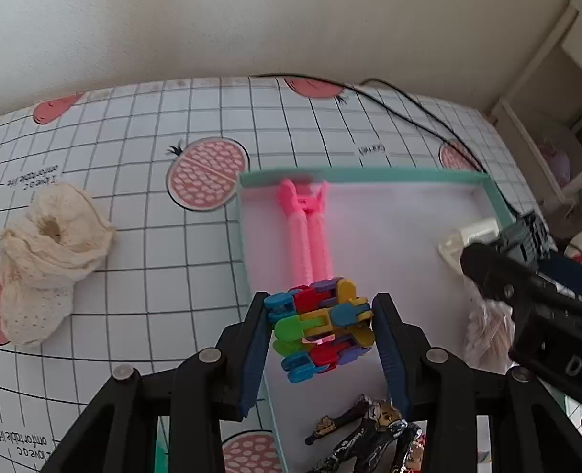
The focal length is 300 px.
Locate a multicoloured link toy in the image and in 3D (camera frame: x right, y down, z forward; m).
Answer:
[318,327], at (0.010, 0.035, 0.109)

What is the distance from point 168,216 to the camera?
189 mm

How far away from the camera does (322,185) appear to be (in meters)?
0.20

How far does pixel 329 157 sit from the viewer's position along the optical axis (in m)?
0.23

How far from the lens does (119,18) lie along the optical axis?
0.21 metres

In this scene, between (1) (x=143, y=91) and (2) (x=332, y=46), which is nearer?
(1) (x=143, y=91)

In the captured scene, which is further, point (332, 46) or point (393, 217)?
point (332, 46)

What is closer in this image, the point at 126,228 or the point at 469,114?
the point at 126,228

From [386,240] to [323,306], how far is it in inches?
4.09

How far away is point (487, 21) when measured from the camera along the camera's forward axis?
26.0cm

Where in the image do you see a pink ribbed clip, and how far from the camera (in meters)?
[307, 231], 0.184 meters

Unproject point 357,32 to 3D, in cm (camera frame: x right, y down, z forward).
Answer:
(7.7, -25.4, 29.5)

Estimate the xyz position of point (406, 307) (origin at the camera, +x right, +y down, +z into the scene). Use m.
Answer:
(0.076, 0.048, 0.183)

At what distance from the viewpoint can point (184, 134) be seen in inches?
8.74

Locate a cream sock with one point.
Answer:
(45,265)

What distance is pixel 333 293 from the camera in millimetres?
119

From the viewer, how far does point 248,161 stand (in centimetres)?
22.0

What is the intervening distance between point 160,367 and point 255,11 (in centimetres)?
35.1

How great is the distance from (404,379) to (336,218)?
0.14 meters

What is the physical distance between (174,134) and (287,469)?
9.83 inches
